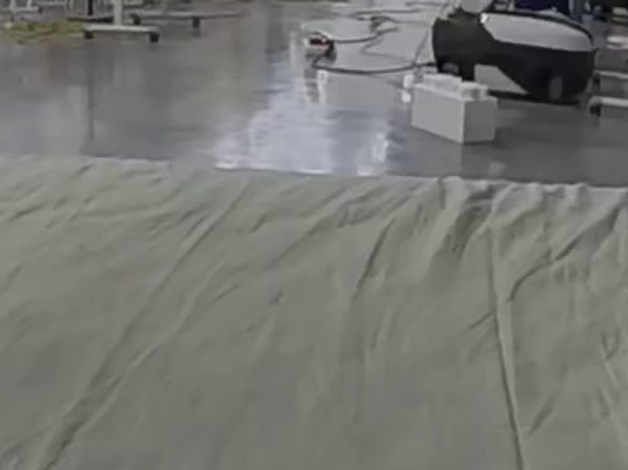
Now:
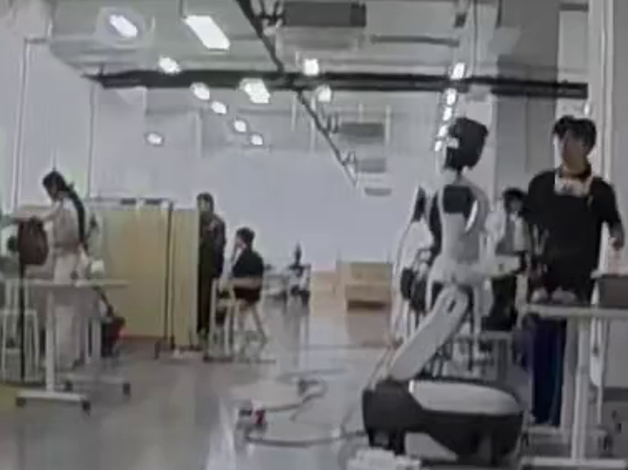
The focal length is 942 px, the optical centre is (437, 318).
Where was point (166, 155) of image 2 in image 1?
out of view
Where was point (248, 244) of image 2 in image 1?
out of view
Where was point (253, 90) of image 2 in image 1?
out of view
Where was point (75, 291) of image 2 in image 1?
out of view
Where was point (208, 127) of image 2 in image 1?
out of view
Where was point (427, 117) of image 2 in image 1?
out of view
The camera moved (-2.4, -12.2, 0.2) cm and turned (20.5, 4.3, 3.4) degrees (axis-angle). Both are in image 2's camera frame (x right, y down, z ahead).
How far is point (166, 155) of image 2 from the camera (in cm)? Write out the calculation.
In image 1: out of view, so can't triangulate
Depth ≈ 756.1 cm
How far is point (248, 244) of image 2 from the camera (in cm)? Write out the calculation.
In image 1: out of view, so can't triangulate
Depth ≈ 719.9 cm
